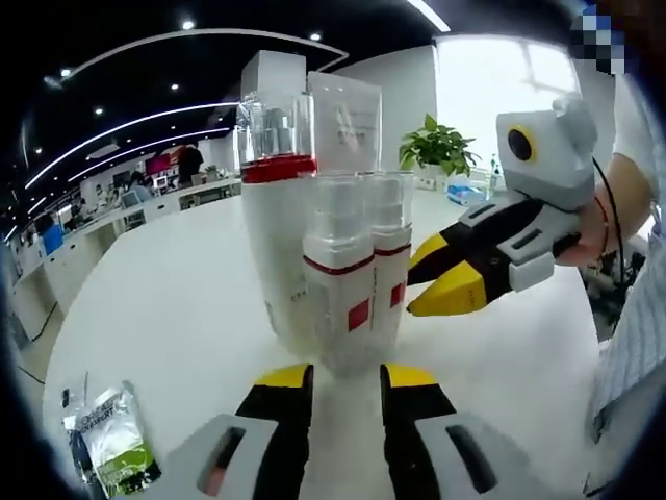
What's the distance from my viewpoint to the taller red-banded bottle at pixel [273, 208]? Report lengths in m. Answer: 0.101 meters
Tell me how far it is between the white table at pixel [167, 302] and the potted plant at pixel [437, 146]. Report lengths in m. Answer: 1.093 meters
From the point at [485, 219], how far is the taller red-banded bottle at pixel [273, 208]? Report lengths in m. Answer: 0.144 meters
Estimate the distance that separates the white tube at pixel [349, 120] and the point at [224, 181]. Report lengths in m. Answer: 2.631 meters
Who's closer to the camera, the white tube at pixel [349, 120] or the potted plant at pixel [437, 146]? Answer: the white tube
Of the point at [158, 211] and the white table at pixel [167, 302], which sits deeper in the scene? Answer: the point at [158, 211]
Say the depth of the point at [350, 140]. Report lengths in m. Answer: 0.126 meters
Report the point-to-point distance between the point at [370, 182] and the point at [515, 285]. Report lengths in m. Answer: 0.100 meters
